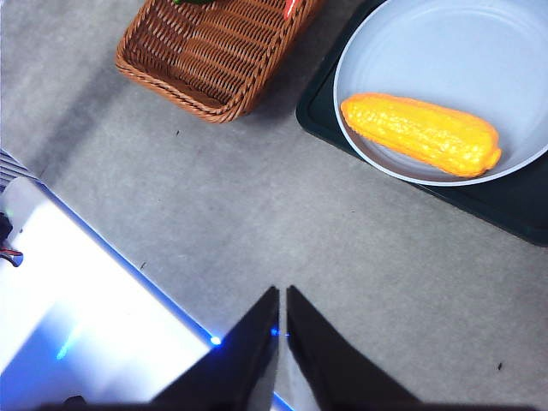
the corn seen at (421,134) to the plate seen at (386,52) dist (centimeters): 11.6
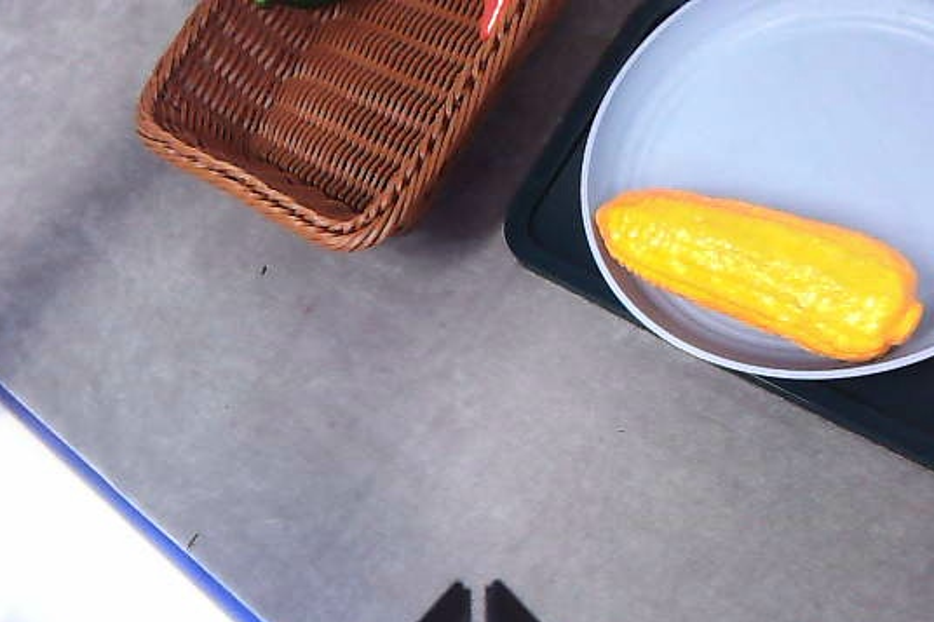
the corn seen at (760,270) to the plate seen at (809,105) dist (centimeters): 10.6
